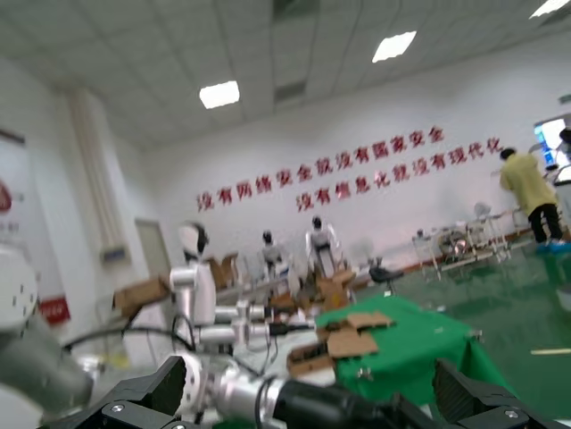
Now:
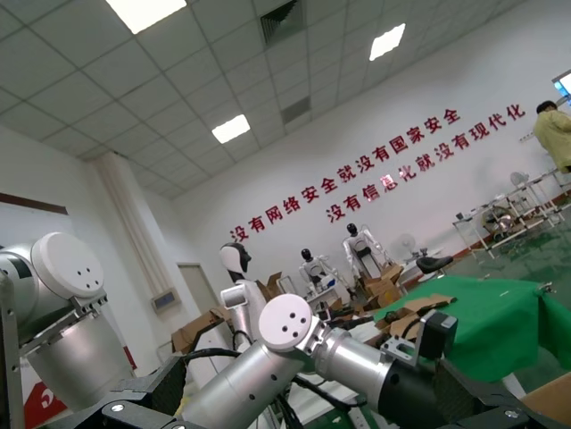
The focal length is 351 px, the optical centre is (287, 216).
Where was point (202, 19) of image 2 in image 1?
out of view
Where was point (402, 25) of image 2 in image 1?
[413, 32]
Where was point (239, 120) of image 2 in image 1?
[230, 86]
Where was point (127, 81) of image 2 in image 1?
[118, 20]
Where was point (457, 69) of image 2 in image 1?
[452, 90]
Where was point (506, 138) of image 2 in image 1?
[479, 169]
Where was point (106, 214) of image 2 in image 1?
[69, 153]
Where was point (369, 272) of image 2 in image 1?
[324, 267]
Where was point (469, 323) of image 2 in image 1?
[400, 352]
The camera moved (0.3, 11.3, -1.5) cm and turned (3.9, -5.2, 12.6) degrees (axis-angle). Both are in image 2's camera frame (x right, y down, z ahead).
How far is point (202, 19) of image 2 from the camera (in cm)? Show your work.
Same point in image 1: out of view, so can't triangulate
Estimated depth ≈ 328.1 cm
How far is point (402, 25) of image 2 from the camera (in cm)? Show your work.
Same point in image 1: (413, 32)
Lens distortion: small
With the camera's turn undone = (413, 32) rotated by (-3.9, 5.2, -12.6) degrees = (404, 30)
Disparity in y = 30 − 25 = 5 px, too small to triangulate
Estimated depth ≈ 487.6 cm
